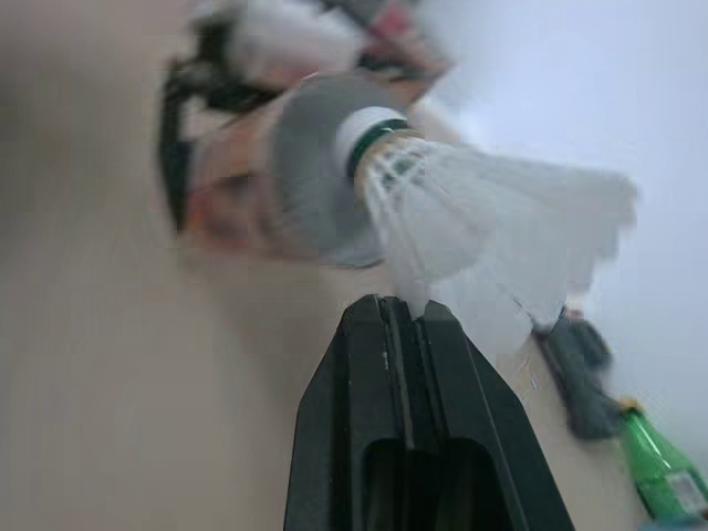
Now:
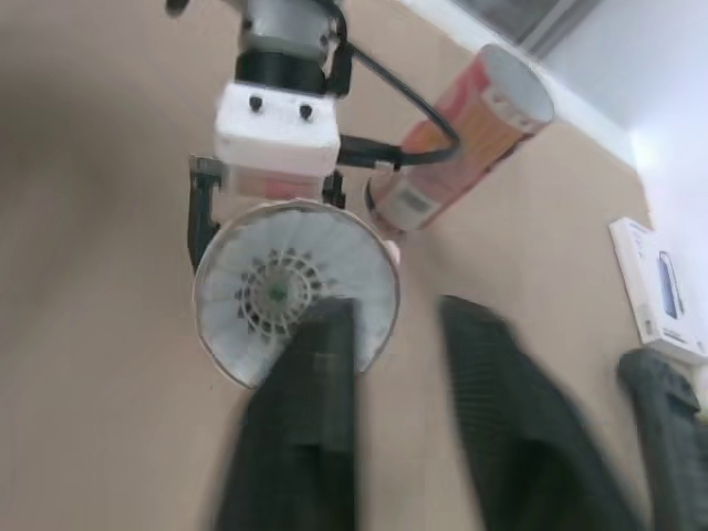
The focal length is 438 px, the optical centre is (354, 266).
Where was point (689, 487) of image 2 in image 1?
[556, 367]
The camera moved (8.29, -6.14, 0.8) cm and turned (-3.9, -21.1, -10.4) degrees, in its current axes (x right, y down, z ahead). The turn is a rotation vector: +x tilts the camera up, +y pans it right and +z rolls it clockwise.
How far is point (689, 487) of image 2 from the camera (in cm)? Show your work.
Same point in image 1: (556, 367)
Lens distortion: small
With the camera's turn undone = (556, 367) rotated by (3.9, 21.1, 10.4) degrees = (768, 421)
Shift in x = 768 - 689 = 79 px
Pixels from centre = 768 - 354 = 414 px
Depth = (focal length * move right - pixels from centre * move ahead) / shift = (438 * 8.29 - 414 * 0.8) / 79 = (3631.02 - 331.2) / 79 = 3299.82 / 79 = 41.8 cm
